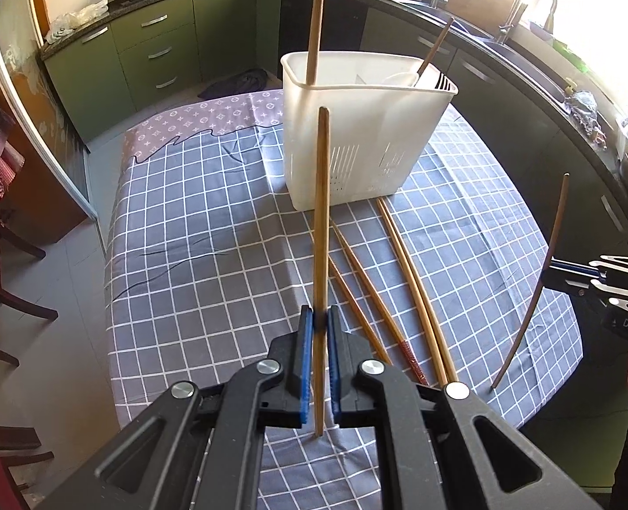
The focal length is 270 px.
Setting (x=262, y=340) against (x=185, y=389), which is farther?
(x=262, y=340)

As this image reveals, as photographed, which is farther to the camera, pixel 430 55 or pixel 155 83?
pixel 155 83

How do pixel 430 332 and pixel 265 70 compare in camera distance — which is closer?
pixel 430 332

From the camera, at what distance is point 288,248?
0.904ft

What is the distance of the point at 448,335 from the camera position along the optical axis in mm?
251

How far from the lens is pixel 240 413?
2.41 inches

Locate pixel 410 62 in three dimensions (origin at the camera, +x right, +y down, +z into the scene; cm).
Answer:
(9.2, -18.3, 20.0)

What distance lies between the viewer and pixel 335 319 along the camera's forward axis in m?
0.110

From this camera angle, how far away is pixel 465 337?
25.1 cm

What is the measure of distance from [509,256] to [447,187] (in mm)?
132

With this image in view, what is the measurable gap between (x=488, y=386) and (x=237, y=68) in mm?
2034

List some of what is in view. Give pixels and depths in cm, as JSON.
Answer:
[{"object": "checked tablecloth", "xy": [188, 224], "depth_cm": 27.7}, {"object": "white holder", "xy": [365, 135], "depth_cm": 20.7}]

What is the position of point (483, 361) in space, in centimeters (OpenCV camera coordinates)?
(18.4, 11.9, 24.0)

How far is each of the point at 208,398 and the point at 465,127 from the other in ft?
1.792

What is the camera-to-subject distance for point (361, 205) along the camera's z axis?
12.12 inches

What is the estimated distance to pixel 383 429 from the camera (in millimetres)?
63

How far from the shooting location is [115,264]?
24.7 cm

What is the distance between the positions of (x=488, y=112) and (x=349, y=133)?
30.52 inches
